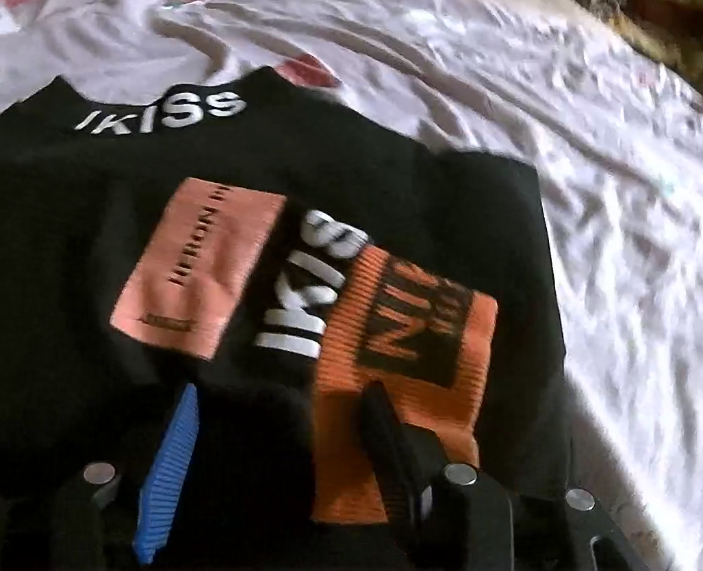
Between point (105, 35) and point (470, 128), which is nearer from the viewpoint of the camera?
point (470, 128)

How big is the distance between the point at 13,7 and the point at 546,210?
74.8 cm

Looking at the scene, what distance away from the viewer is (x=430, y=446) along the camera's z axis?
8.7cm

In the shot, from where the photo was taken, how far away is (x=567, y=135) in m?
0.265

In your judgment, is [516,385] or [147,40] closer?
[516,385]

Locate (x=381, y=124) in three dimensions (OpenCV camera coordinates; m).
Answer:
(0.019, -0.089, 0.222)

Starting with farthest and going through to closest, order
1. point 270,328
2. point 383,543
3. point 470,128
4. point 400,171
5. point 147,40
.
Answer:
point 147,40 → point 470,128 → point 400,171 → point 270,328 → point 383,543

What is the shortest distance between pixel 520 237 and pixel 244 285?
4.31 inches

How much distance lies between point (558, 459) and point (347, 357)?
2.97 inches

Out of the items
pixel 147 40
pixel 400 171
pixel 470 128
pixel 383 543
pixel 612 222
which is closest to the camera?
pixel 383 543

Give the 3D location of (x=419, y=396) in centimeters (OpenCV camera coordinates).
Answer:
(2.0, 3.1, 11.4)

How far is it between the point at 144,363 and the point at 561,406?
0.442 feet

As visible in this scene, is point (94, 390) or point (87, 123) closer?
point (94, 390)

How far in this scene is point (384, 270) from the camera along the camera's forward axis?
13.5 centimetres

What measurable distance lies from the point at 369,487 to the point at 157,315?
0.268 feet

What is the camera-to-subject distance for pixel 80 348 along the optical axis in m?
0.111

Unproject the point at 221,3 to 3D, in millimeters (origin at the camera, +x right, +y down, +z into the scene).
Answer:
(-127, -306, 363)

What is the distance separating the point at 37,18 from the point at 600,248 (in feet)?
2.219

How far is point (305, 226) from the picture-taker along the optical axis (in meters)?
0.143

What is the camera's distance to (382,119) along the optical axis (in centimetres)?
22.9

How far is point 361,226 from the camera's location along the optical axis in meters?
0.161

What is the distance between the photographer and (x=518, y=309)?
5.58 inches

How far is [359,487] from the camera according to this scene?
9.8 centimetres
